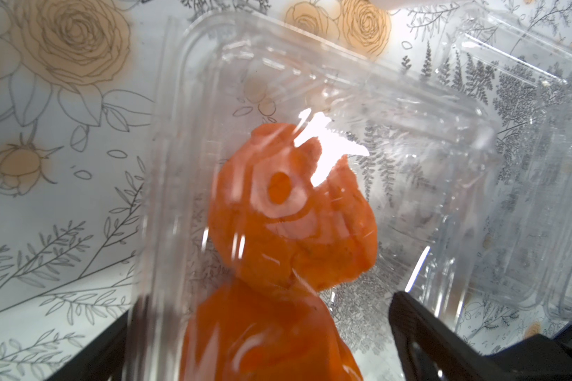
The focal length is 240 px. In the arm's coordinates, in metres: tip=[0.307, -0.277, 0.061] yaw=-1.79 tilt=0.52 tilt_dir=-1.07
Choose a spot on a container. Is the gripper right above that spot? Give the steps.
Container: at (250, 74)
Going straight down, the gripper lands at: (242, 253)
Offset right in the image ≈ 0.005 m
Offset up in the image ≈ 0.091 m
Image right, in the arm's axes = (cos(yaw), sin(yaw)) = (cos(-1.79), sin(-1.79)) = (-0.217, -0.976)
Image up, in the arm's axes = (-sin(yaw), cos(yaw)) = (0.976, -0.217)
Move = offset right × image right + offset up × image up = 0.005 × (-0.217, -0.976) + 0.091 × (0.976, -0.217) = (0.088, -0.025) m
Target = tip + move = (0.307, -0.277) + (0.088, -0.025) = (0.395, -0.302) m
Distance to move = √(0.088² + (-0.025)²) = 0.091 m
Lined up (within 0.02 m)? 0.091 ≥ 0.02, so no
